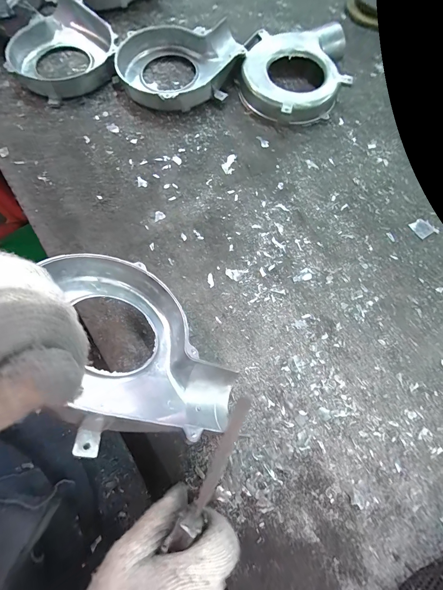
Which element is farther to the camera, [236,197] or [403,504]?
[236,197]

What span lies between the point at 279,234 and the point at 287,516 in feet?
0.95

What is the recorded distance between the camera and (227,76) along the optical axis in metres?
0.41

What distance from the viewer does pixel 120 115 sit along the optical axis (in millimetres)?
403

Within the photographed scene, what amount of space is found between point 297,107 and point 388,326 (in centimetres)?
30.3

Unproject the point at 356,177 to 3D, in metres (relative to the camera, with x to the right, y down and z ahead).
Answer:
(0.180, -0.157, 0.379)

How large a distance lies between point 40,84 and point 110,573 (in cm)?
55.1

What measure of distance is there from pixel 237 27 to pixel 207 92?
0.611ft

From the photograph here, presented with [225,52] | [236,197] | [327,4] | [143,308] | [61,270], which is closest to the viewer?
[61,270]

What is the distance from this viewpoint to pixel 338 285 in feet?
1.08

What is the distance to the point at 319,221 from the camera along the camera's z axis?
14.04 inches

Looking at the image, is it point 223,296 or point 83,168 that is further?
point 83,168

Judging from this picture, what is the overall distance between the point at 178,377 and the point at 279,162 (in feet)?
1.01

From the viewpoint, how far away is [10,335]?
0.425 feet

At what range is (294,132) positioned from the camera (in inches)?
15.90

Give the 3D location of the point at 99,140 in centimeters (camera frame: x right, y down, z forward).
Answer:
(-16.7, -21.1, 38.9)

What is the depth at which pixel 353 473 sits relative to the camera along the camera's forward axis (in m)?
0.27

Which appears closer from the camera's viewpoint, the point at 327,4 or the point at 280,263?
the point at 280,263

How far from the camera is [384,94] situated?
0.43 m

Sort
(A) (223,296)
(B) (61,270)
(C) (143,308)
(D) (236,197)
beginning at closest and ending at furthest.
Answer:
(B) (61,270) < (C) (143,308) < (A) (223,296) < (D) (236,197)

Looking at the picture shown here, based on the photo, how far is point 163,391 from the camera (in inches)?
9.59

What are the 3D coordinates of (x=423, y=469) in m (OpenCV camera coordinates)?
(0.191, 0.165, 0.269)

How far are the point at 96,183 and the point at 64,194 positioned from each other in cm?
4.2
